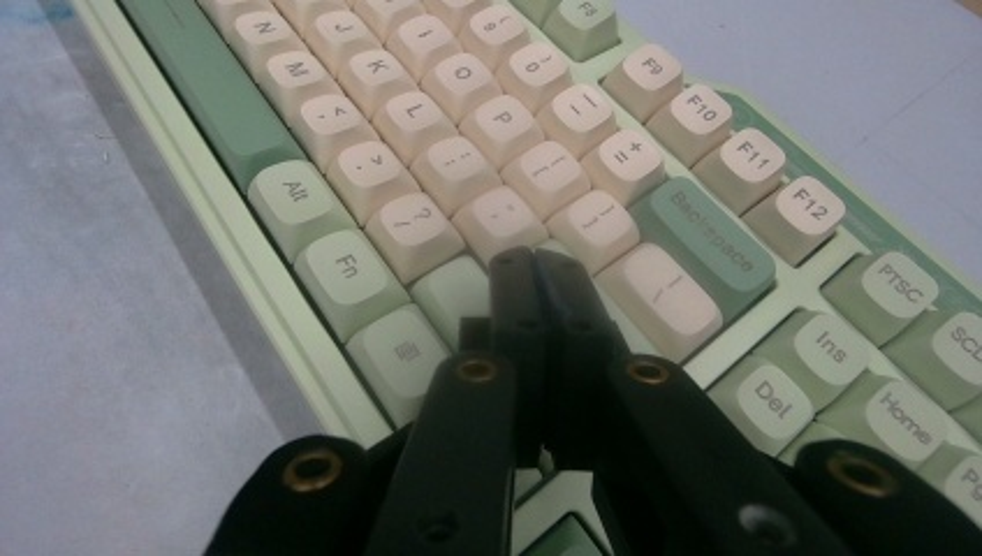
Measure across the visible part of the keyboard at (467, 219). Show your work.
True size: about 20.3 cm
Opposite edges: (176, 182), (966, 283)
Size in pixels = sqrt((966 - 176)^2 + (283 - 182)^2) = 796 px
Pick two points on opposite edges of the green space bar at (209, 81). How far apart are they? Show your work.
True size: about 1.7 cm
Opposite edges: (184, 98), (238, 62)
Size in pixels = sqrt((238 - 184)^2 + (98 - 62)^2) = 65 px
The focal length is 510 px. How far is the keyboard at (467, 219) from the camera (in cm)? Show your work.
Depth = focal length * true size / size in pixels = 510 * 20.3 / 796 = 13.0 cm
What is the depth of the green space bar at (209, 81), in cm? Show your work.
Depth = focal length * true size / size in pixels = 510 * 1.7 / 65 = 13.3 cm
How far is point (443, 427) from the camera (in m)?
0.060
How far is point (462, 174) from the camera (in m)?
0.123
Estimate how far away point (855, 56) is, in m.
0.233
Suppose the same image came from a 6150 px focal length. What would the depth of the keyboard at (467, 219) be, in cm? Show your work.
Depth = focal length * true size / size in pixels = 6150 * 20.3 / 796 = 156.8 cm
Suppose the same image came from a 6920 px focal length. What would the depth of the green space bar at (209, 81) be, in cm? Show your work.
Depth = focal length * true size / size in pixels = 6920 * 1.7 / 65 = 181.0 cm
